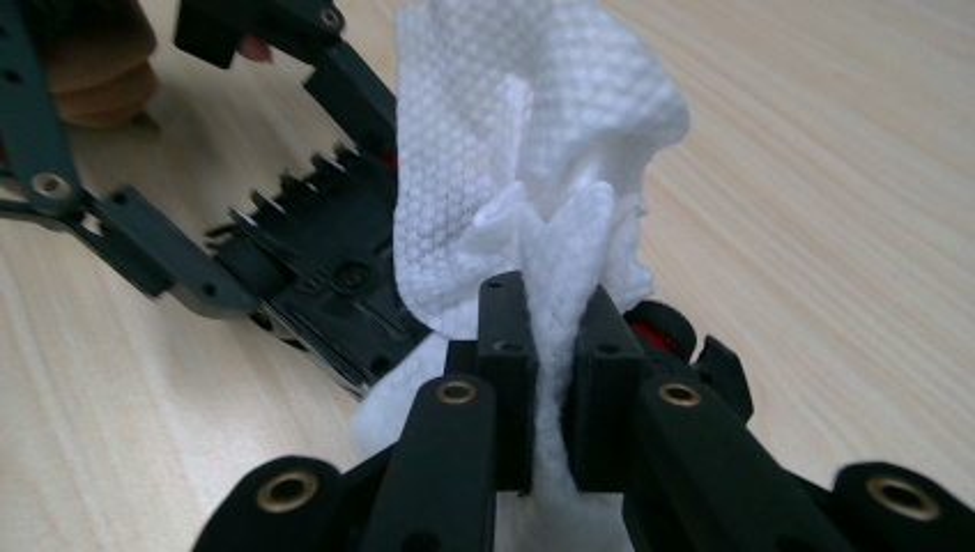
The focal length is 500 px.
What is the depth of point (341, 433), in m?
0.138
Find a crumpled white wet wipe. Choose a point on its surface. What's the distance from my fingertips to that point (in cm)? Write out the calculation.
Where the fingertips would meet: at (526, 305), depth ≈ 11.2 cm
Crumpled white wet wipe: at (523, 173), depth ≈ 9.8 cm
Forward = object depth - fingertip depth = 9.8 - 11.2 = -1.4 cm
Right of the fingertips ≈ -0.2 cm
Down from the fingertips ≈ -2.7 cm
Distance = sqrt(forward^2 + right^2 + down^2) = sqrt((-1.4)^2 + (-0.2)^2 + (-2.7)^2) = 3.0 cm
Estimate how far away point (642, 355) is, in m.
0.072
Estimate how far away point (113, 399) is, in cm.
14.0
